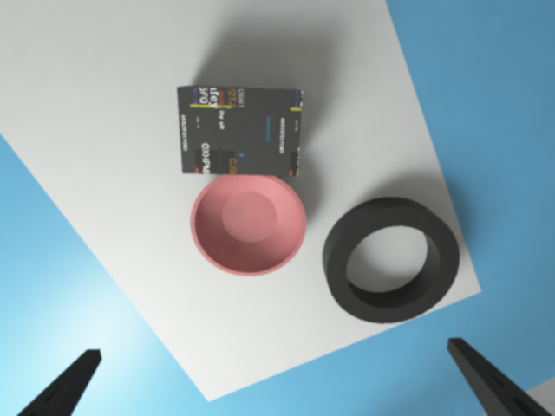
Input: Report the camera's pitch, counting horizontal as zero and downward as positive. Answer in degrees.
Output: 69
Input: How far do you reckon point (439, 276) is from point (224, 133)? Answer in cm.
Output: 20.6
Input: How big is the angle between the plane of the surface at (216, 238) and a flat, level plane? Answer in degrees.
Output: 37
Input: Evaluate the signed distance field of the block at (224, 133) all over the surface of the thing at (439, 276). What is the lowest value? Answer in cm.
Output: 6.2
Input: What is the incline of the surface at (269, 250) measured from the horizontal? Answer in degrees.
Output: 37
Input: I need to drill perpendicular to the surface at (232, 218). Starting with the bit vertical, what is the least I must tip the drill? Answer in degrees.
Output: 0
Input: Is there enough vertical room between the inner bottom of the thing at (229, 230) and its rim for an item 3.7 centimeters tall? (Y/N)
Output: N.
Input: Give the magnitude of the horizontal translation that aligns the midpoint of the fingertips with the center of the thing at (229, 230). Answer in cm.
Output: 3.2
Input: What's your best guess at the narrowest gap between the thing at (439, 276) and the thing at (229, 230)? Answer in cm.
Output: 2.4
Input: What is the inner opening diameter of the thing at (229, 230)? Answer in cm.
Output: 8.2
